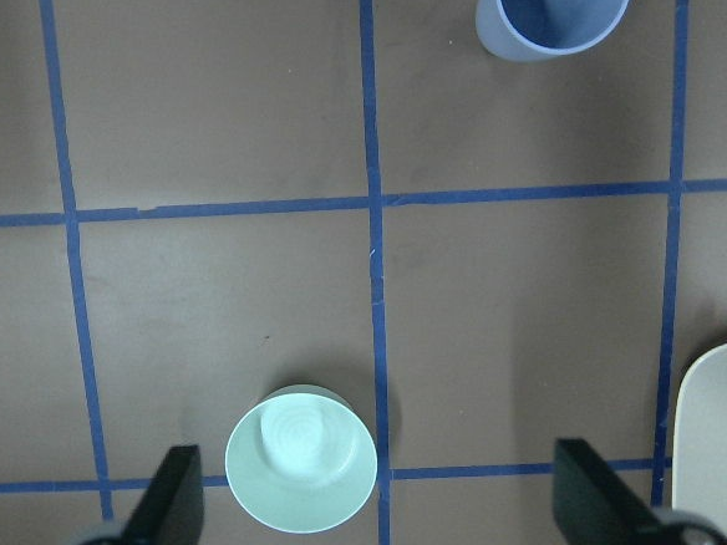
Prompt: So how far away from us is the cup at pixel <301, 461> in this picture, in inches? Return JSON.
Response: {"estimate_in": 19.5}

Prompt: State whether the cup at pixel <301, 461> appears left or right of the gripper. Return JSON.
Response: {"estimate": "left"}

